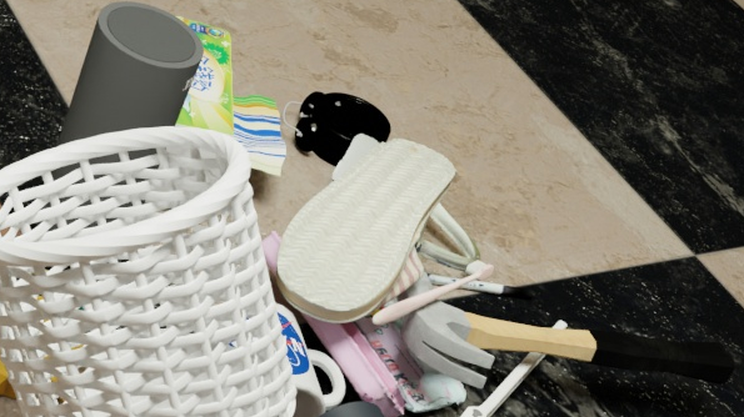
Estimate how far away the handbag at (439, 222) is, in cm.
116.1
